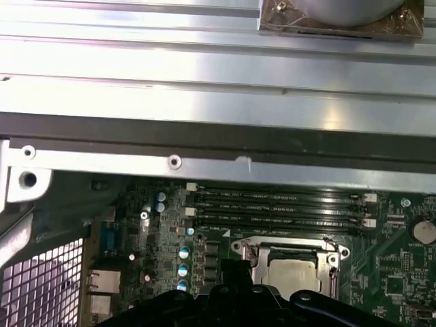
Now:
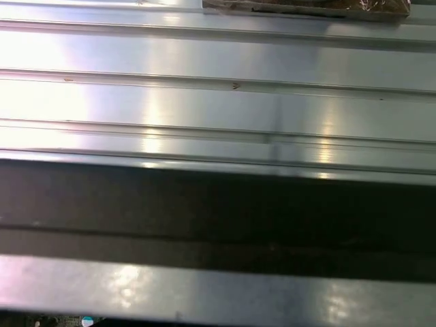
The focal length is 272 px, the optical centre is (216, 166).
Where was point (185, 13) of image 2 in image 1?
[246, 33]
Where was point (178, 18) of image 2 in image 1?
[242, 38]
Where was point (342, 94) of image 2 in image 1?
[368, 98]
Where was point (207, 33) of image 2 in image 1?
[263, 50]
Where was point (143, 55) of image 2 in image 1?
[212, 67]
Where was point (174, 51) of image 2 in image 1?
[236, 64]
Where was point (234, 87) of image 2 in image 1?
[283, 93]
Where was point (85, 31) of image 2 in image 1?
[166, 48]
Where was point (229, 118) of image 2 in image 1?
[280, 117]
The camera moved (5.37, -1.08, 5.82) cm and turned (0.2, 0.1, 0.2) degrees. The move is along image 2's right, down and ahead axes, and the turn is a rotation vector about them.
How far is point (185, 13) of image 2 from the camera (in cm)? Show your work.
Match in image 1: (246, 33)
Lens distortion: small
Corrected for the turn = (246, 33) rotated by (-0.2, -0.1, -0.2) degrees = (245, 34)
Shift in x = 245 − 185 = 60 px
Pixels from centre = 245 − 216 = 29 px
Depth = (focal length × move right − pixels from centre × move ahead) / shift = (272 × 5.37 − 29 × 5.82) / 60 = (1460.64 − 168.78) / 60 = 1291.86 / 60 = 21.5 cm
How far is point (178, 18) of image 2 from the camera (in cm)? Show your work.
Match in image 1: (242, 38)
Lens distortion: small
Corrected for the turn = (242, 38) rotated by (-0.2, -0.1, -0.2) degrees = (241, 39)
Shift in x = 241 − 178 = 63 px
Pixels from centre = 241 − 216 = 25 px
Depth = (focal length × move right − pixels from centre × move ahead) / shift = (272 × 5.37 − 25 × 5.82) / 63 = (1460.64 − 145.5) / 63 = 1315.14 / 63 = 20.9 cm
